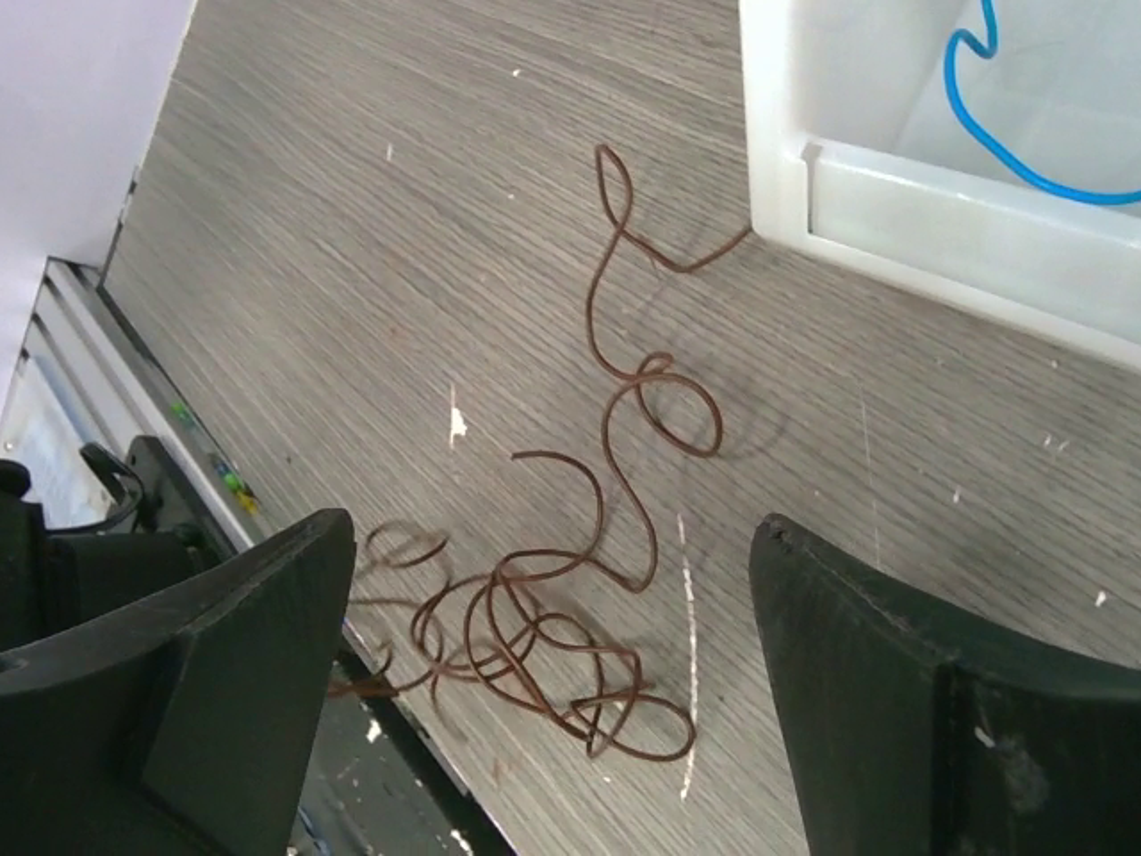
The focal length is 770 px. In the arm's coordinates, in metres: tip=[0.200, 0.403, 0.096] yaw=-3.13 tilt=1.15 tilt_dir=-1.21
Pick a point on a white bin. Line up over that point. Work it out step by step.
White bin: at (1124, 79)
Going straight down, the gripper lands at: (731, 538)
Error right in the picture: about 0.098 m
Error up in the picture: about 0.095 m
Picture right, in the arm's axes = (cos(yaw), sin(yaw)) = (cos(-3.13), sin(-3.13)) = (-1.000, -0.012)
Picture up, in the arm's axes = (-sin(yaw), cos(yaw)) = (0.012, -1.000)
Move = error right * picture right + error up * picture up = 0.098 * (-1.000, -0.012) + 0.095 * (0.012, -1.000) = (-0.097, -0.096) m
New position = tip + move = (0.200, 0.403) + (-0.097, -0.096) = (0.103, 0.307) m
Distance to move = sqrt((-0.097)^2 + (-0.096)^2) = 0.136 m
Lined up before moving (within 0.02 m)? 0.136 >= 0.02, so no
